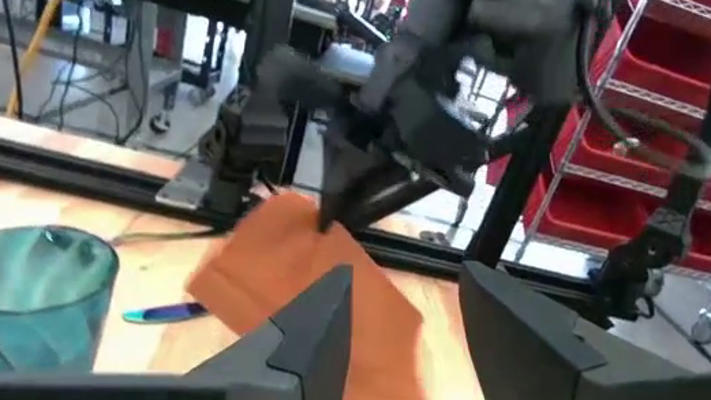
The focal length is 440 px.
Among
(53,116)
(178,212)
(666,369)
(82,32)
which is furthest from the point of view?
(82,32)

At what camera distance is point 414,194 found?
13.85 inches

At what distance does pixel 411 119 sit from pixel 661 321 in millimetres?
2706

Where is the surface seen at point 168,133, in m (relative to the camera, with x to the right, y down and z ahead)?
(-1.154, -0.414, 2.763)

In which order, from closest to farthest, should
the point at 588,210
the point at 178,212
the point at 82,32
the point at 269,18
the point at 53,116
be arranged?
the point at 269,18
the point at 178,212
the point at 588,210
the point at 53,116
the point at 82,32

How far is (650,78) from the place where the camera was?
63.48 inches

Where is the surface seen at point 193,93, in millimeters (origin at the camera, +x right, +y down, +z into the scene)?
(-1288, -846, 3549)

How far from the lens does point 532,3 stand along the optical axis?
10.39 inches

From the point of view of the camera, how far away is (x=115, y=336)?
375 millimetres

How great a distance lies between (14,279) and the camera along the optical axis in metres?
0.287

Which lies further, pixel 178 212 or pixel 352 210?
pixel 178 212

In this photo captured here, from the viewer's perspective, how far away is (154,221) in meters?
0.547

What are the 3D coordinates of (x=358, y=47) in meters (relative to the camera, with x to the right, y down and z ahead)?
(0.006, -0.308, 0.892)

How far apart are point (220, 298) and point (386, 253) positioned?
325 mm

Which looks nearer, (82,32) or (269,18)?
(269,18)

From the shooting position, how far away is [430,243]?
2.186 feet

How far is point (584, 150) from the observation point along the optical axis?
1.735 metres

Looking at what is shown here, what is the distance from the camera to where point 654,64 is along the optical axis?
1687 mm

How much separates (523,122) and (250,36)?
0.340m

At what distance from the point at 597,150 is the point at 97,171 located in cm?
175.8

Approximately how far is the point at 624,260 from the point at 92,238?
65.9 centimetres

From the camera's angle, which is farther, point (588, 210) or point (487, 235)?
point (588, 210)

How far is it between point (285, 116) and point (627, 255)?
517 millimetres
